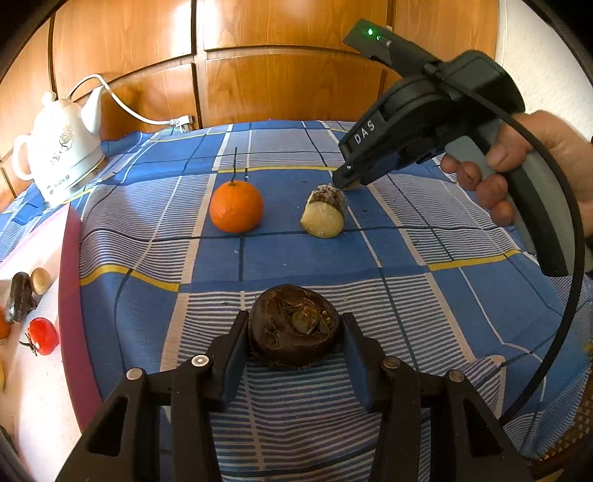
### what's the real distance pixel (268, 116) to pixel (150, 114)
258 millimetres.

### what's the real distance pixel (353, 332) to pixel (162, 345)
94 millimetres.

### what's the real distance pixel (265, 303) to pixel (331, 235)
85 millimetres.

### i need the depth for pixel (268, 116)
407 millimetres.

